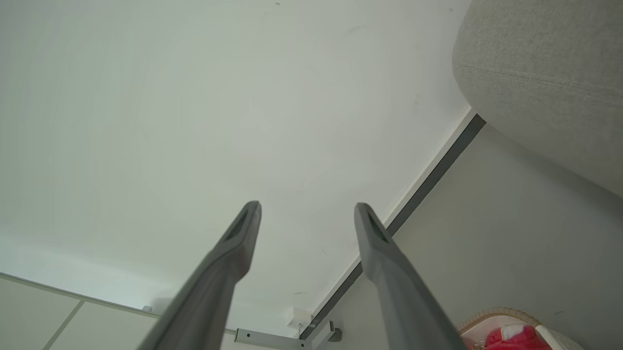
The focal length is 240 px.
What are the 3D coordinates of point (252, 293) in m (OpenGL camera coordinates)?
(-0.240, -0.420, -0.990)

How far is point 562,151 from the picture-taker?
0.233 meters

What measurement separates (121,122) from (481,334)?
876 millimetres

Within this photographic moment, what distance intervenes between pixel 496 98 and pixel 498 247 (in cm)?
37.0

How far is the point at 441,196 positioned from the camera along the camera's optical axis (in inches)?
27.39

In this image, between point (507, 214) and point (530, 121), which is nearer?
point (530, 121)

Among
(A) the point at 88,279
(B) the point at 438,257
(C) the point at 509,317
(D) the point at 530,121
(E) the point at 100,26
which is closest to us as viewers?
(D) the point at 530,121

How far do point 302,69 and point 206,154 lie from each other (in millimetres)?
336

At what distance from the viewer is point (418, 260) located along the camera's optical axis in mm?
696

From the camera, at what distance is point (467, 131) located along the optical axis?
63.6 centimetres

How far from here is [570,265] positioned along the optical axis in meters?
0.373

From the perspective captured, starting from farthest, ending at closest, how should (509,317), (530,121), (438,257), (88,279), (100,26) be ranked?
(88,279)
(438,257)
(100,26)
(509,317)
(530,121)

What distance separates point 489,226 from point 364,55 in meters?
0.481

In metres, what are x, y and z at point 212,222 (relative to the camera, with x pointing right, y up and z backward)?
(-0.316, -0.098, -0.777)

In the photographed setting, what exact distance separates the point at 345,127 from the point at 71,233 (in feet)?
3.156

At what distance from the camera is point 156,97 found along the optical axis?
1.851 ft

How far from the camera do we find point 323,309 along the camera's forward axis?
3.425ft

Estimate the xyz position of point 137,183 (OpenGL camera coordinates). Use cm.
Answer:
(-50.1, 2.6, -68.8)

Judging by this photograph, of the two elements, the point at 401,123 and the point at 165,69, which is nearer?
the point at 165,69

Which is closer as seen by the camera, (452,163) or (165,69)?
(165,69)

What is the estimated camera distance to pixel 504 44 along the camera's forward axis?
234 millimetres

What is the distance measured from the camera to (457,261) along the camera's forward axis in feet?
1.895

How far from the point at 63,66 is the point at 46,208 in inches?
18.95
